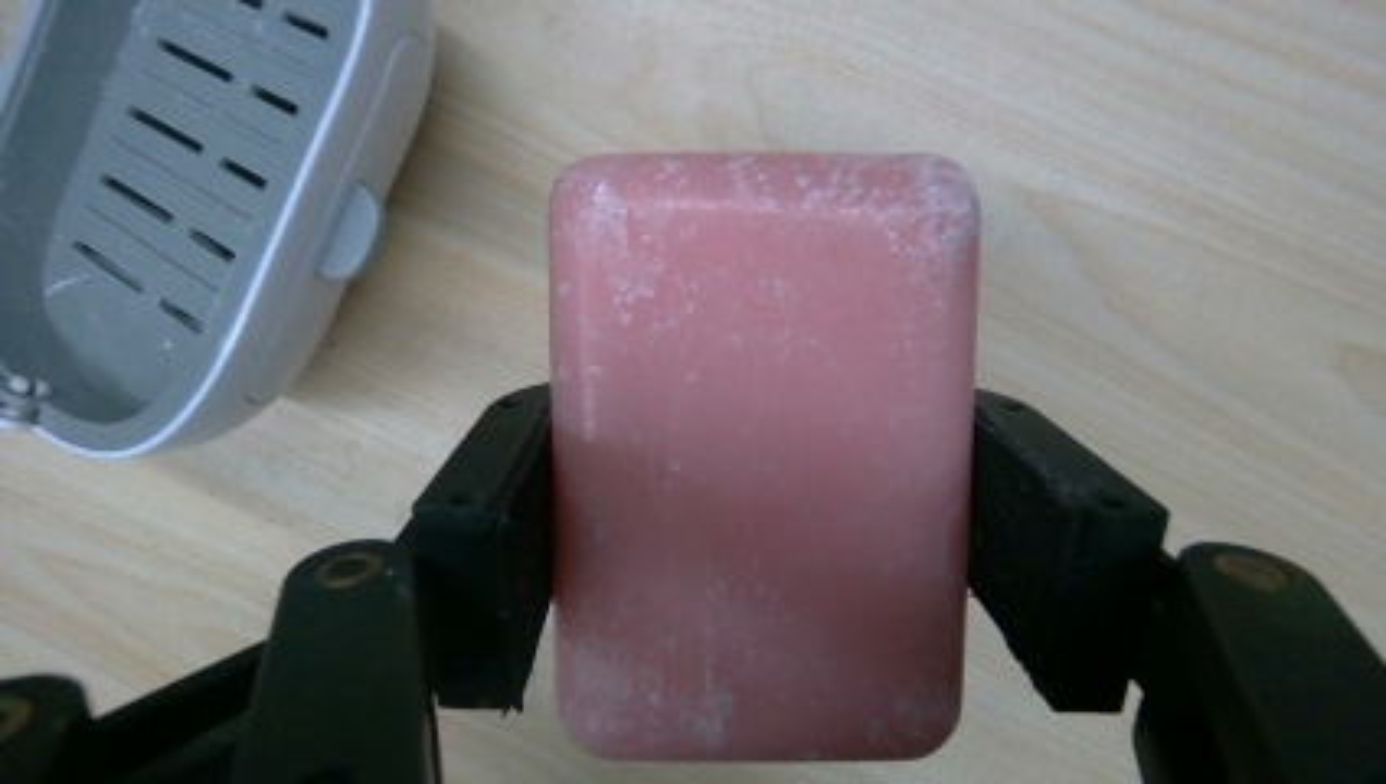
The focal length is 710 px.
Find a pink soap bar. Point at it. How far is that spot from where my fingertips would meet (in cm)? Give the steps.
Where the fingertips would meet: pixel (748, 433), depth ~ 11.2 cm
Pink soap bar: pixel (766, 272), depth ~ 7.5 cm
Forward = object depth - fingertip depth = 7.5 - 11.2 = -3.7 cm
Right of the fingertips ~ -0.1 cm
Down from the fingertips ~ -1.9 cm
Straight-line distance = sqrt(forward**2 + right**2 + down**2) = sqrt((-3.7)**2 + (-0.1)**2 + (-1.9)**2) = 4.2 cm
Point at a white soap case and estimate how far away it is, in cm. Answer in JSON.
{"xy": [210, 119], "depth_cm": 15.3}
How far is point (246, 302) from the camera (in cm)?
13.4
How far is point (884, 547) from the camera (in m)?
0.078
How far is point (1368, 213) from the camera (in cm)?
16.9
